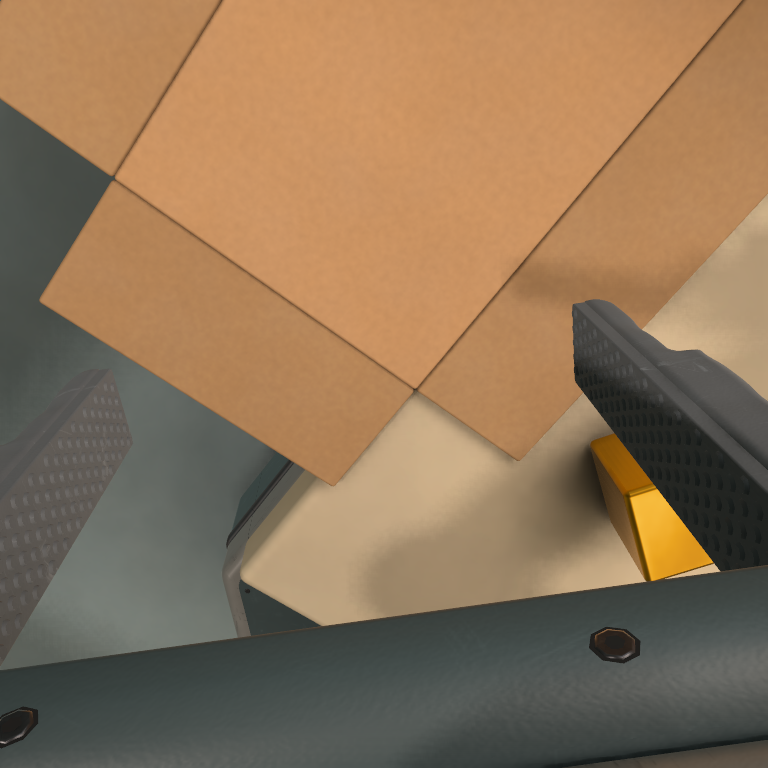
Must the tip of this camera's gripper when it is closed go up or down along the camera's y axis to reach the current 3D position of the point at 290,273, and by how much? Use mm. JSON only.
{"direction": "up", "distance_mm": 64}

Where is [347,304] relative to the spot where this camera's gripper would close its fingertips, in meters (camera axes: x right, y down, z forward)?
(-0.012, -0.046, 0.239)

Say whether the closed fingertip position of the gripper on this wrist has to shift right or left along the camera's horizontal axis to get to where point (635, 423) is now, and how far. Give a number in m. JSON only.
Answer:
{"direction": "right", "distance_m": 0.066}

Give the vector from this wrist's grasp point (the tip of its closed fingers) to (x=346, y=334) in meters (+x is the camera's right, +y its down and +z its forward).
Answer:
(-0.013, -0.028, 0.247)

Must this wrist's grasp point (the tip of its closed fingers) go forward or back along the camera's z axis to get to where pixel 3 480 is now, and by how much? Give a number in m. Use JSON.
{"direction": "back", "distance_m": 0.062}

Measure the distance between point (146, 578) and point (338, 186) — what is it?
3.914ft

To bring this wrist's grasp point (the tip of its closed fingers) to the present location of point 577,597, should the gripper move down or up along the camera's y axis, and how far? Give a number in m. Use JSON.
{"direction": "down", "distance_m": 0.025}

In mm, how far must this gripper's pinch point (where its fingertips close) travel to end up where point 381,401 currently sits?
266

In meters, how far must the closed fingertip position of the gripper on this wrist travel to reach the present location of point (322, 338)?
0.250

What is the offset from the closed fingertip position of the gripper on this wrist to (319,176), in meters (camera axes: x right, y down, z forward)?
(-0.027, -0.116, 0.209)

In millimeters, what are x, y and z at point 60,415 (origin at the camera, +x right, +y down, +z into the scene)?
(-78, 8, 175)

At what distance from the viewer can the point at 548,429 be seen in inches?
19.16

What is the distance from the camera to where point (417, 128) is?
41.0 centimetres

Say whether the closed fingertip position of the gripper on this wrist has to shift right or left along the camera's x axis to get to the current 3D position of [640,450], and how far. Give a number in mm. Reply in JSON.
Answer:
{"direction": "right", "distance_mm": 67}

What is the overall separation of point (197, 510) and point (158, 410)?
21.2cm

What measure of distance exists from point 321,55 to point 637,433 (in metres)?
0.311

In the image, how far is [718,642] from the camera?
0.225 feet

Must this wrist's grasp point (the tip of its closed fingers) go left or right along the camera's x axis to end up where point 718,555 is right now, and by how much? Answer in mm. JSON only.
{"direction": "right", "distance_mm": 69}

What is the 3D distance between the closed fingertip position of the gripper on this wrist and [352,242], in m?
0.239

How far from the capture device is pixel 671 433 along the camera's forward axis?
5.55 inches
